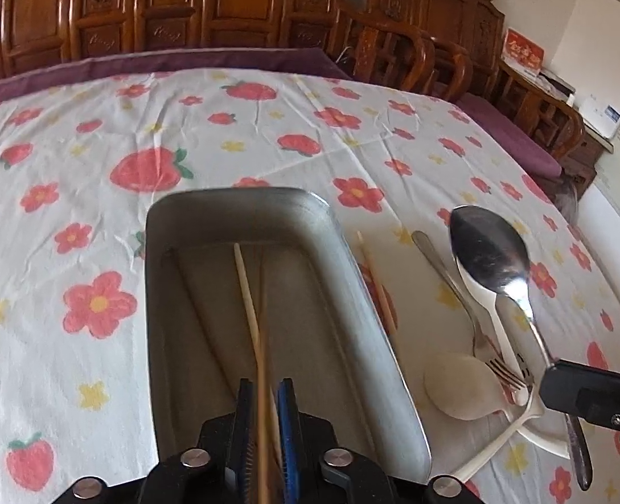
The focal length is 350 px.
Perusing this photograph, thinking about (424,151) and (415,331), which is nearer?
(415,331)

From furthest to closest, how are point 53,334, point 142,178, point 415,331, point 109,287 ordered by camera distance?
point 142,178, point 415,331, point 109,287, point 53,334

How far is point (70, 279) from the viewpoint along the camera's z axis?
0.211 m

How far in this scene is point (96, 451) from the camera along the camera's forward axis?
14.3 centimetres

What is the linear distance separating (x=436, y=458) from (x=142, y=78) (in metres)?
0.613

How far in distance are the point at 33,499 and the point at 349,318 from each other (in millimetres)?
223

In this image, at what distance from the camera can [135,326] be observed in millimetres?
202

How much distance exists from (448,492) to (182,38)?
1.253 m

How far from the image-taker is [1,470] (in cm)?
11.1

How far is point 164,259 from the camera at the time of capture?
0.768 feet

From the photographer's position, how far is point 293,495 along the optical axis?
6.5cm

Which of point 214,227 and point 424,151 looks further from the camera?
point 424,151

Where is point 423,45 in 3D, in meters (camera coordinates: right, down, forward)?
(0.273, -0.483, 0.680)

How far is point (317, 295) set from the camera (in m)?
0.251

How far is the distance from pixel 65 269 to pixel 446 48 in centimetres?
94.6

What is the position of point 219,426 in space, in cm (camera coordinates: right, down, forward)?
(-2.5, 4.9, 8.8)

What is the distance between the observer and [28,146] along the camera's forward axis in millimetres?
311
